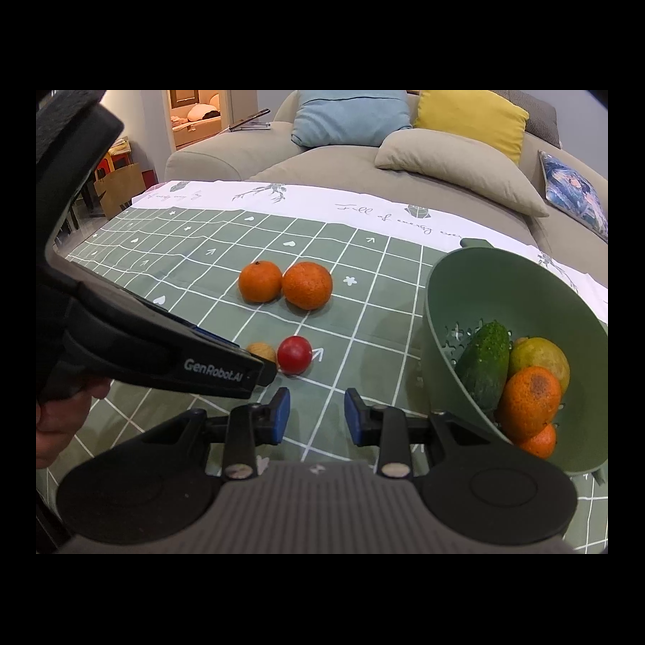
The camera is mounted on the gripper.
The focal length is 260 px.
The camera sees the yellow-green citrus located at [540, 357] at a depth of 14.3 cm.
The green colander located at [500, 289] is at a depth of 20.7 cm.
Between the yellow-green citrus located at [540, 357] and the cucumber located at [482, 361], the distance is 7.0 cm.
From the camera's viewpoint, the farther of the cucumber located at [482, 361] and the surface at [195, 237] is the surface at [195, 237].
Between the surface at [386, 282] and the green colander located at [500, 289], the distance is 12.1 cm.
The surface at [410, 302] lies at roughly 25.8 cm from the camera.
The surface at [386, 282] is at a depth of 27.7 cm.
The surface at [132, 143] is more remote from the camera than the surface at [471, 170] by 91.3 cm.
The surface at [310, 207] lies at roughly 40.7 cm from the camera.
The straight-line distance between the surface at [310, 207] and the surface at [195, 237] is 18.9 cm.
